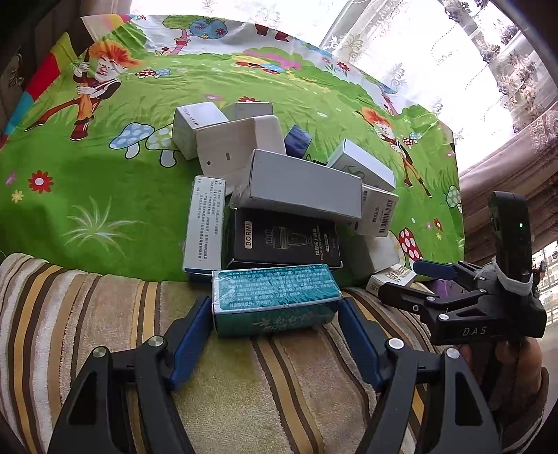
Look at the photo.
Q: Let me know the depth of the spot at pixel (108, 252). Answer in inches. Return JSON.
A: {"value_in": 5.2}
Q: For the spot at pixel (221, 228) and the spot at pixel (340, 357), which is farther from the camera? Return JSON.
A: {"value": "spot at pixel (221, 228)"}
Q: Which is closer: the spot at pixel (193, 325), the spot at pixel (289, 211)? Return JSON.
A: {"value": "spot at pixel (193, 325)"}
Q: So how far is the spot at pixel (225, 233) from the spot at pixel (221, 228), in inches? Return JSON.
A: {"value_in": 0.4}
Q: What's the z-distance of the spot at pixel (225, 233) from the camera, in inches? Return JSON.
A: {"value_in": 5.9}
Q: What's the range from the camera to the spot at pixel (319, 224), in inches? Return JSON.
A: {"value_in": 6.6}
